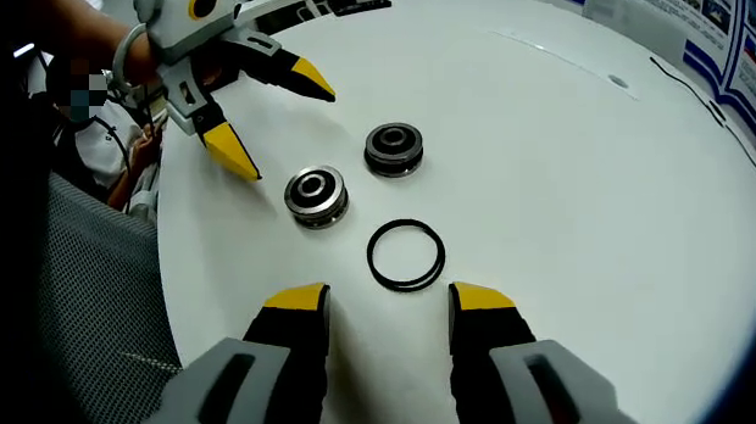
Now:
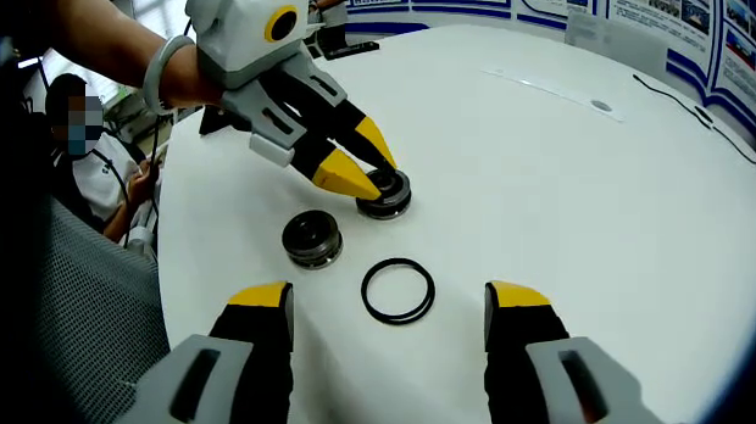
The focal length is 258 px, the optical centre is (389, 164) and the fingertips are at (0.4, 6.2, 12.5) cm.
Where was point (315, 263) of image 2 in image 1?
[318, 222]
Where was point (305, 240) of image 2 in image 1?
[308, 197]
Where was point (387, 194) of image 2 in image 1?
[397, 150]
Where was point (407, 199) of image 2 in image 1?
[419, 156]
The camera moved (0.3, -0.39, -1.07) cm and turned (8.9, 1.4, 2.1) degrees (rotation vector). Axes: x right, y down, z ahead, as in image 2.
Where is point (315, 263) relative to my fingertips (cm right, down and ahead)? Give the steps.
Same point in image 1: (318, 222)
Lens distortion: small
Corrected for the turn = (318, 222) rotated by (-8.9, -1.4, -2.1) degrees = (310, 269)
Shift in y = 269 - 263 = 6 px, too small to triangulate
Estimated depth ≈ 16.0 cm
Right of the camera ≈ -5.0 cm
Down from the camera ≈ 6.7 cm
Offset = (right, down, depth) - fingertips = (-5.0, 6.7, 16.0) - (0.4, 6.2, 12.5) = (-5.4, 0.5, 3.5) cm
Between the fingers? no
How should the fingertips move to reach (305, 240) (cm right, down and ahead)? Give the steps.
Same point in image 1: (308, 197)
Lens distortion: small
Corrected for the turn = (308, 197) rotated by (-8.9, -1.4, -2.1) degrees = (300, 243)
Shift in x = 300 - 305 = -5 px, too small to triangulate
Estimated depth ≈ 16.2 cm
Right of the camera ≈ -5.6 cm
Down from the camera ≈ 5.1 cm
Offset = (right, down, depth) - fingertips = (-5.6, 5.1, 16.2) - (0.4, 6.2, 12.5) = (-6.0, -1.1, 3.7) cm
Between the fingers? no
